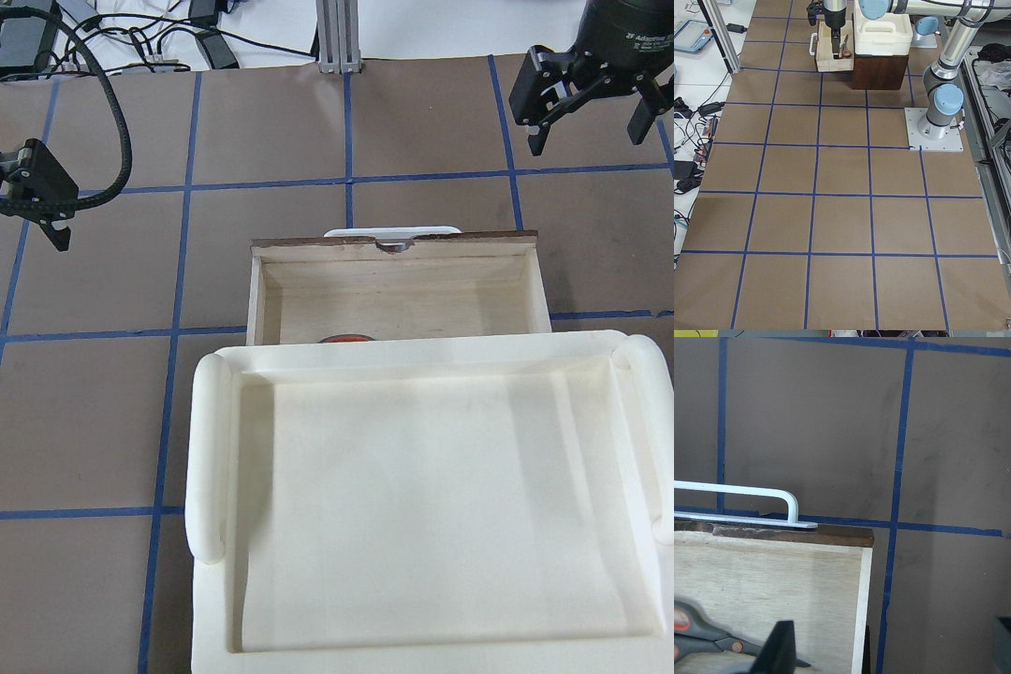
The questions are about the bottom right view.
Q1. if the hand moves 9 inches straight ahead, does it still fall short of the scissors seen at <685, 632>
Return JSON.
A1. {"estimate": false}

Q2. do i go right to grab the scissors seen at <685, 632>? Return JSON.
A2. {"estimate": false}

